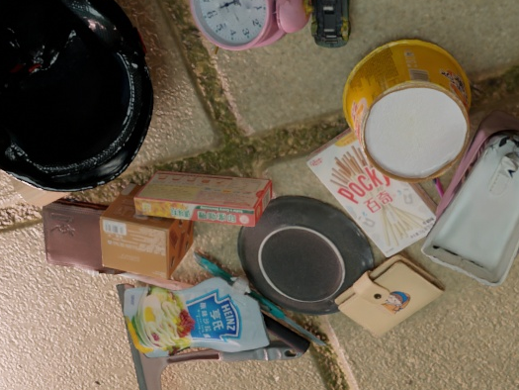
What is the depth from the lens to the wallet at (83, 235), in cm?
125.2
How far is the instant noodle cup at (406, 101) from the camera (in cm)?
95.0
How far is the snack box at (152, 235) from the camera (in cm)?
116.8
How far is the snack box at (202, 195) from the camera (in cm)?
112.4
